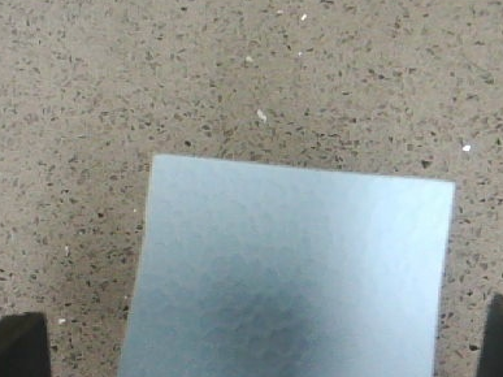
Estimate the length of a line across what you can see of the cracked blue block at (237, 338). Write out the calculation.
Real size ~ 5.6 cm
Edge pixels: (128, 328), (432, 358)
Size in the image = sqrt((432 - 128)**2 + (358 - 328)**2) = 305 px
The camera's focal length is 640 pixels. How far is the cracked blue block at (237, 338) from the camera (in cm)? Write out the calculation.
Depth = focal length * real size / size in the image = 640 * 5.6 / 305 = 11.8 cm
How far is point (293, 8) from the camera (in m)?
0.260
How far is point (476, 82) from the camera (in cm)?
23.9
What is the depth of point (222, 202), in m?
0.124
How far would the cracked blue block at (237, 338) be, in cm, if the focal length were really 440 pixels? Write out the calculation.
Depth = focal length * real size / size in the image = 440 * 5.6 / 305 = 8.1 cm
